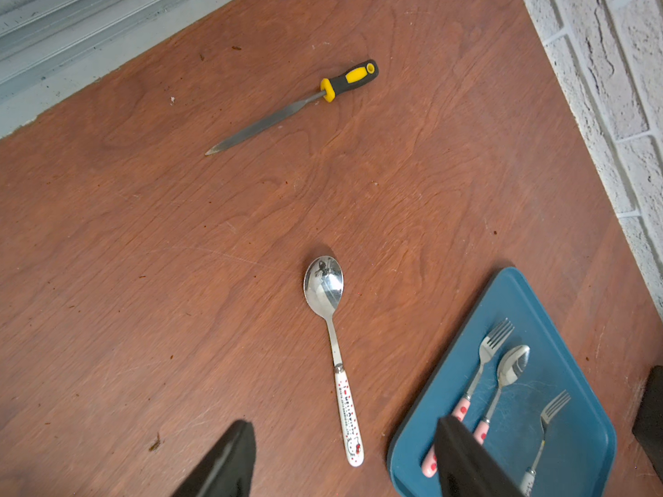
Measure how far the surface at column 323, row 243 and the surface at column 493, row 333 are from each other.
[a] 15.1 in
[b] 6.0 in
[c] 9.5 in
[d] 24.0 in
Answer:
[c] 9.5 in
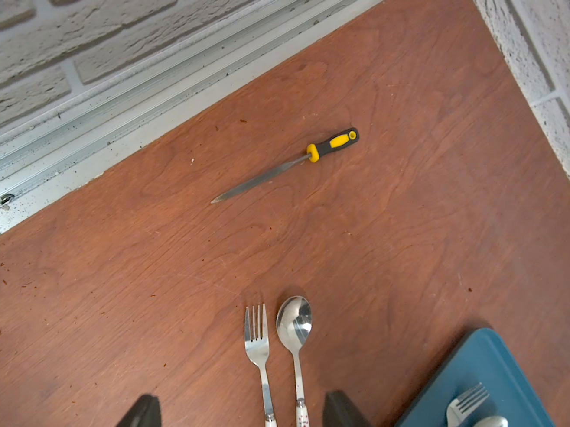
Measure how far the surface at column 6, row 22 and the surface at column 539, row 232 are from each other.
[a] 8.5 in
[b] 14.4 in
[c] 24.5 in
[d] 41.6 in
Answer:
[c] 24.5 in
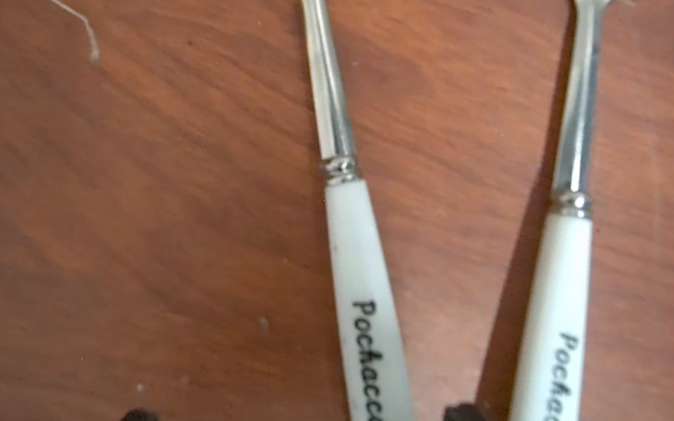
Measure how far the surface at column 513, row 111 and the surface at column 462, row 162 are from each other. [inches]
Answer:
0.7 in
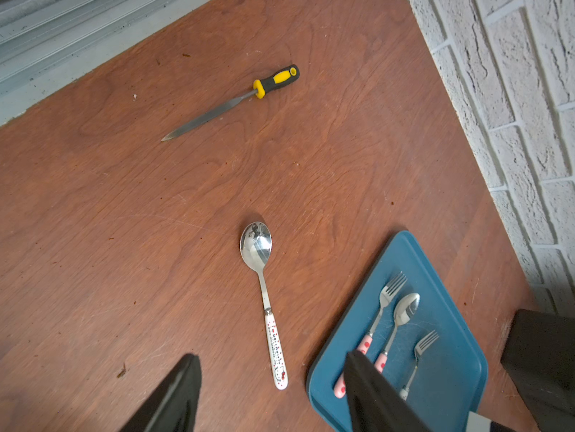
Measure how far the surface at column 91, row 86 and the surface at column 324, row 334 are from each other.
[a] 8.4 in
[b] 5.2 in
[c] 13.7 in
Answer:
[c] 13.7 in
